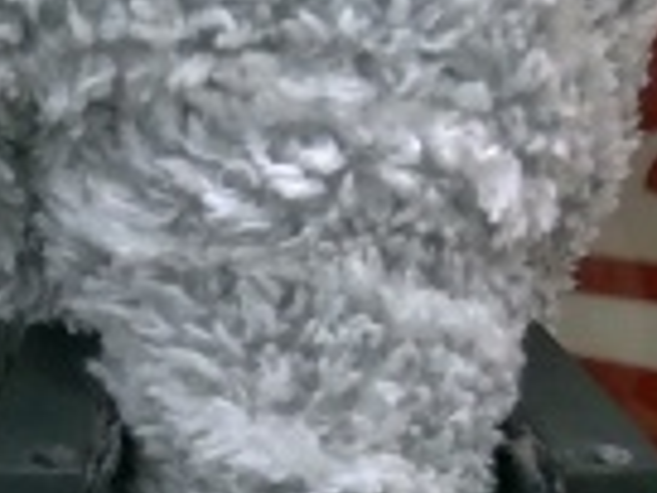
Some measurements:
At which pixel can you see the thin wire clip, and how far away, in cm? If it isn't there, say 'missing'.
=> missing
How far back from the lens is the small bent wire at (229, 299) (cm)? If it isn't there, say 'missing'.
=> missing
